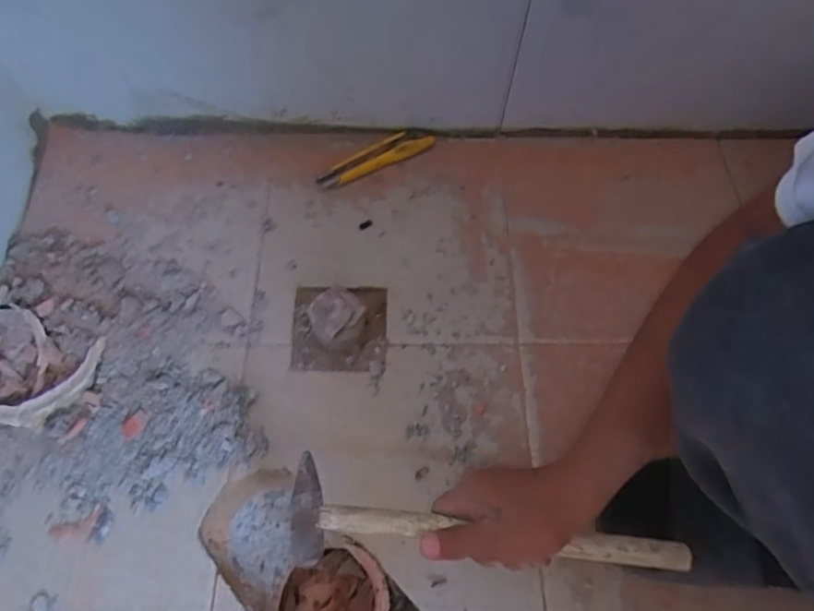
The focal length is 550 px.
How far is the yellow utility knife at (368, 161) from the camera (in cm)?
70.4
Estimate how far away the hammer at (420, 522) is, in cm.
44.1
